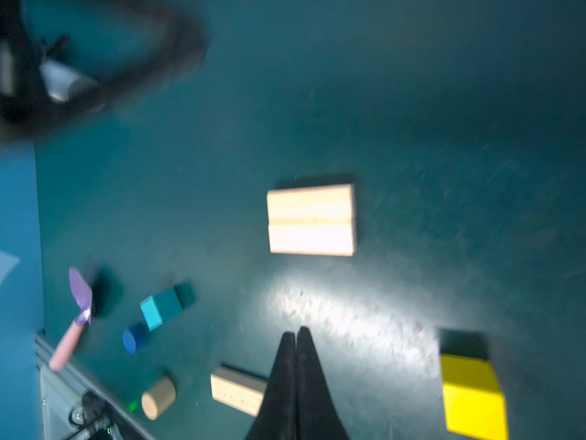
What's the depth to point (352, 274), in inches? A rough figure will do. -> 8 in
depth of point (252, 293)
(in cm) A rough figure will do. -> 26 cm
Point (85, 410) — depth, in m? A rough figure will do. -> 0.44 m
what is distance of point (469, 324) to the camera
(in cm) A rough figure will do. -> 18 cm
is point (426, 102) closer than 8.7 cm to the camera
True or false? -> False
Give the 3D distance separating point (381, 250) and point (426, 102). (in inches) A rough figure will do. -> 4 in
